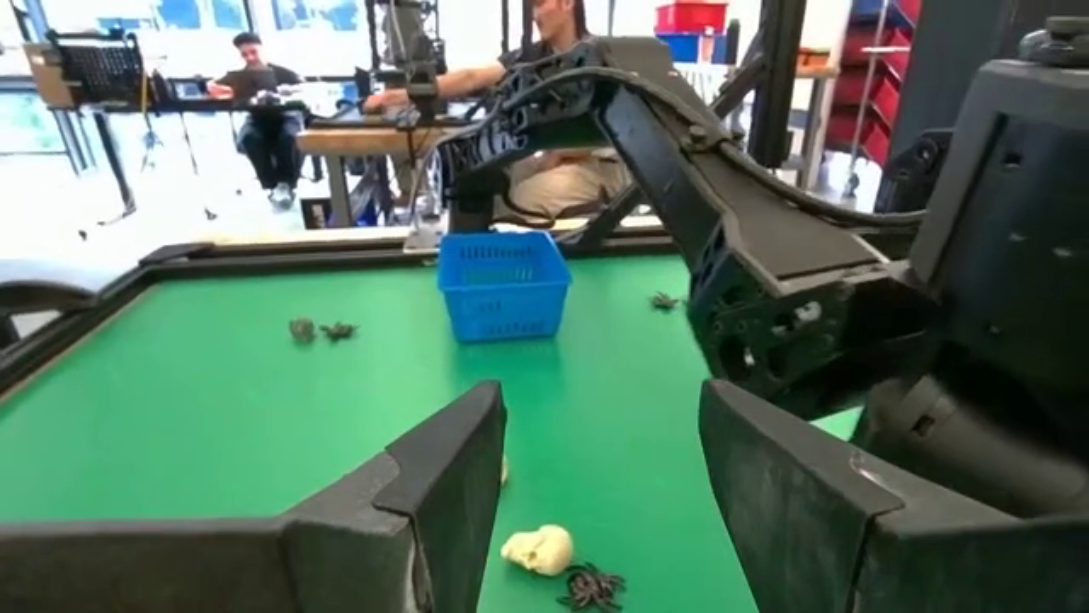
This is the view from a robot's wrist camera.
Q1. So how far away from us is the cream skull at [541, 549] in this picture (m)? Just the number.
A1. 0.269

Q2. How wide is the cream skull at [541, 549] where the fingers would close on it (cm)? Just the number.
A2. 2.0

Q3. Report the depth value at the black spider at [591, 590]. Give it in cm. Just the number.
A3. 26.0

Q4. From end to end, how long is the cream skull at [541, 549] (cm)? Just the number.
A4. 3.6

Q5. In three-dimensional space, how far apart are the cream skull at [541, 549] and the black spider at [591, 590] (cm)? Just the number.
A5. 3.0

